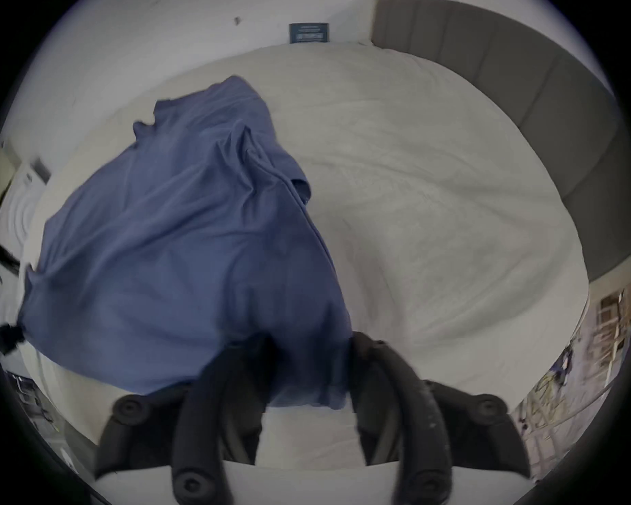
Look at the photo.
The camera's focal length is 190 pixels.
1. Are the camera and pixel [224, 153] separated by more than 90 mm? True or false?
True.
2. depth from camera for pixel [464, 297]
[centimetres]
Around 10.9 cm.
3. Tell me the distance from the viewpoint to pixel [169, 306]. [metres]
Around 0.159 m.
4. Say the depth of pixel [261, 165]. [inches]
Around 7.6 in.
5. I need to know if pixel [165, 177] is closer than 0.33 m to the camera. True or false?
True.
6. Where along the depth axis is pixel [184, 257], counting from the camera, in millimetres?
Around 176 mm.
